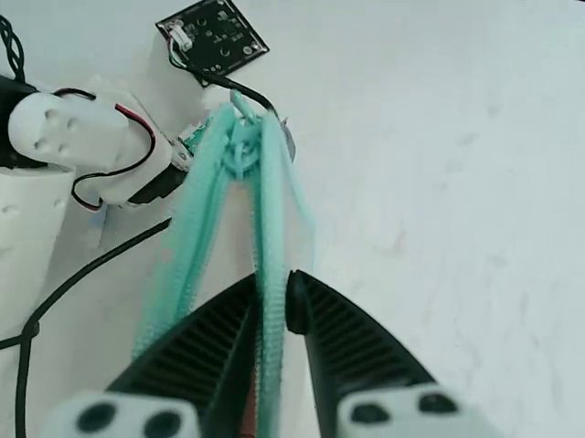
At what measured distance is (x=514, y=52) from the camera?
1.125 ft

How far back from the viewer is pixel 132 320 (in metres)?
0.313

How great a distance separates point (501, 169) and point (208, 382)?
0.303 meters

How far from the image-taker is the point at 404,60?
1.138 feet

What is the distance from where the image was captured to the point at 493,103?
334 millimetres

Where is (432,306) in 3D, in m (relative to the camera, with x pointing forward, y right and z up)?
(0.303, 0.106, -0.068)

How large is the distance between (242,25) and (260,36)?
21 millimetres

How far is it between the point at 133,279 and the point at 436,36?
31.7cm

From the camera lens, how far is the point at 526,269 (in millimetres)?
305

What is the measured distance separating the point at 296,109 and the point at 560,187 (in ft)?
0.697

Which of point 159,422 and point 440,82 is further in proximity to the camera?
point 440,82

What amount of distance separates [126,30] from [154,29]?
2.5 centimetres

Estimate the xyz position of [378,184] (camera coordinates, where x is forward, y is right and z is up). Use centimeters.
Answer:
(32.5, 7.2, 2.2)

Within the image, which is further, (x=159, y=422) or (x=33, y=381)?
(x=33, y=381)

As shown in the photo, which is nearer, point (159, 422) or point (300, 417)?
point (159, 422)

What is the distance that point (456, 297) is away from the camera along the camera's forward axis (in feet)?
0.997

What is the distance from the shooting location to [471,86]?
33.8cm

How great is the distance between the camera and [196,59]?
36.1 centimetres

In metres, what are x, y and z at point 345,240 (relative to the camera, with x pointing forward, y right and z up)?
(0.317, 0.044, -0.021)

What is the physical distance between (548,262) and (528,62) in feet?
0.536

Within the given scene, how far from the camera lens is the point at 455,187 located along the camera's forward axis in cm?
32.0
